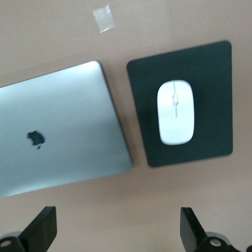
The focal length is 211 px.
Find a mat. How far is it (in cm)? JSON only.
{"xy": [201, 65], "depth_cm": 33.0}
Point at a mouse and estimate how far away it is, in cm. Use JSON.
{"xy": [175, 112], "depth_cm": 34.9}
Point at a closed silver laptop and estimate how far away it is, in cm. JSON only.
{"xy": [43, 131], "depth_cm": 37.2}
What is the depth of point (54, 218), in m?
0.148
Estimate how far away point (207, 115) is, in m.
0.366
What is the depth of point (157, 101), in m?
0.358
